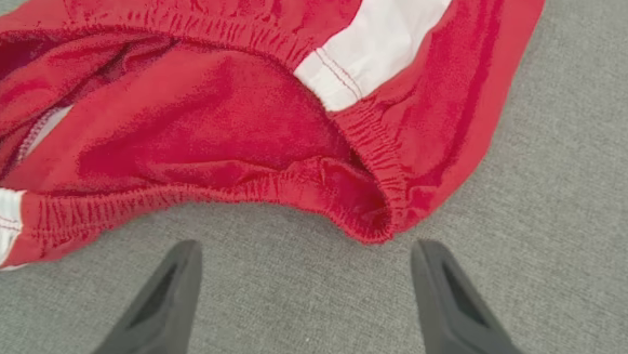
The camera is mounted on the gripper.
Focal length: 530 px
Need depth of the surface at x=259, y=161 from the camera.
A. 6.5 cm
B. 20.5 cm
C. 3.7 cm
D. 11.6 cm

B

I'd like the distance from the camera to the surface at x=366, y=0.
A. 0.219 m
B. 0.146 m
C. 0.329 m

A

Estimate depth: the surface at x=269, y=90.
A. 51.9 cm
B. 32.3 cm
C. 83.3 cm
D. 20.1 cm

D

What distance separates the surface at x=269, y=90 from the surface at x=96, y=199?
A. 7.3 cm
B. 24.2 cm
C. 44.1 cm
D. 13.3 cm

A

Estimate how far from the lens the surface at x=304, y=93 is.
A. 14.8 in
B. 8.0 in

B

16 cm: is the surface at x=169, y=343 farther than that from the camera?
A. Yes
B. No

B

